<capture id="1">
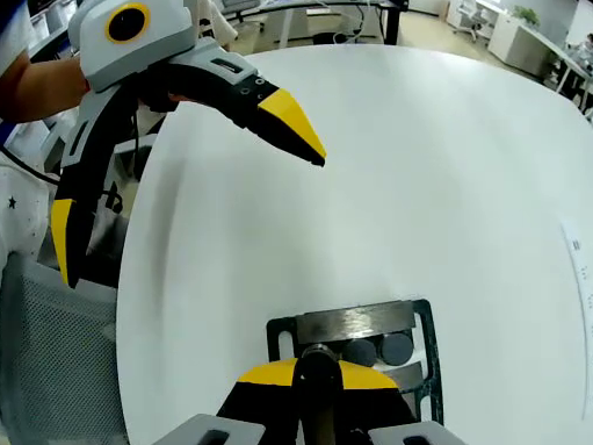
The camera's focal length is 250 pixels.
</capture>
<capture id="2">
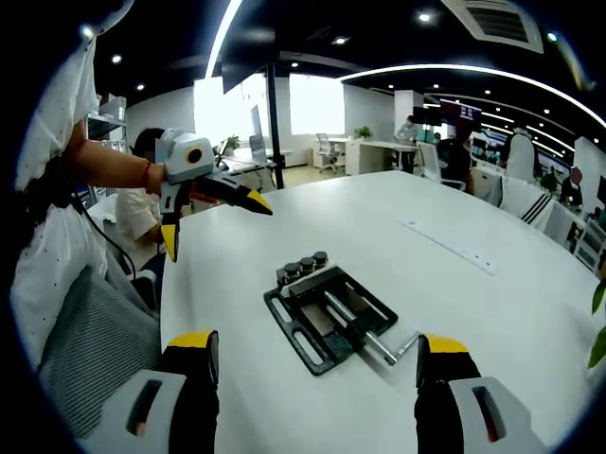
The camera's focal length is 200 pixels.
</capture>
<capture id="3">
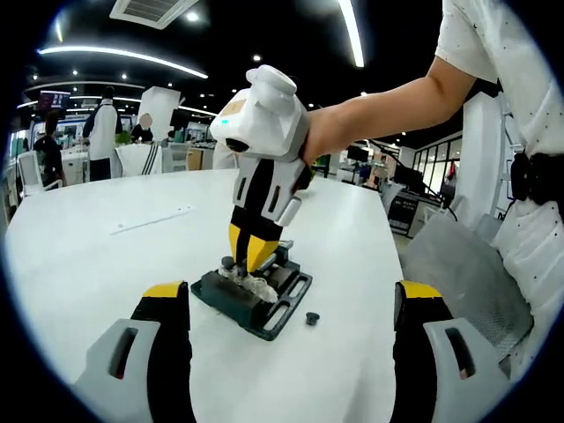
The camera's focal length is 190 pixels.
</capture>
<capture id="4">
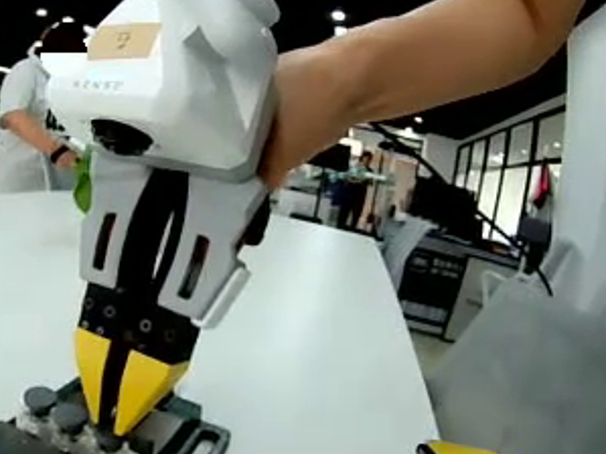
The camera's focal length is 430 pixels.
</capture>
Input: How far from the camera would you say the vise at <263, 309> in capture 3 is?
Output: Depth: 19.6 cm.
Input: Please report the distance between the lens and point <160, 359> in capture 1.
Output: Around 18.5 cm.
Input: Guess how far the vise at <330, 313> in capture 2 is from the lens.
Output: The vise at <330, 313> in capture 2 sits about 23.8 cm away.
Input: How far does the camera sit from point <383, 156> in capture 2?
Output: About 388.6 cm from the camera.
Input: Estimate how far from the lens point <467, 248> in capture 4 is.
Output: The depth is 310.2 cm.
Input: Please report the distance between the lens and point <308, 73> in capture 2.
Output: Somewhere near 367.2 cm.
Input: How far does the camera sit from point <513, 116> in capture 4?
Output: 540.1 cm, roughly.
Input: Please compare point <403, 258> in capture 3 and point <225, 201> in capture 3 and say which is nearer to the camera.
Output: Point <403, 258> in capture 3, I think.
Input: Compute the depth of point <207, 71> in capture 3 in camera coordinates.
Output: About 362.0 cm from the camera.
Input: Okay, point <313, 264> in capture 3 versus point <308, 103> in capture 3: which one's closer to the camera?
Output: Point <313, 264> in capture 3 is nearer the lens.
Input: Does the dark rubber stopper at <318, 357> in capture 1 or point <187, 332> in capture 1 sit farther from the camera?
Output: The farther one is point <187, 332> in capture 1.
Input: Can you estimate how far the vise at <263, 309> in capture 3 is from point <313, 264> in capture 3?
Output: It's about 18.0 cm.
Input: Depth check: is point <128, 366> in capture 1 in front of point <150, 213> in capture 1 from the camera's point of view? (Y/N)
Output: Y
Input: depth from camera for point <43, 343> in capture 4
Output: Close to 35.0 cm.
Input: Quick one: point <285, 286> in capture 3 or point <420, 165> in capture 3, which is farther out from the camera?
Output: My answer is point <420, 165> in capture 3.
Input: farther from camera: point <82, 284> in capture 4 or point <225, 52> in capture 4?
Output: Point <82, 284> in capture 4 is further away.
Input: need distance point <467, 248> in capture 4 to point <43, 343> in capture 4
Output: Roughly 314.0 cm.
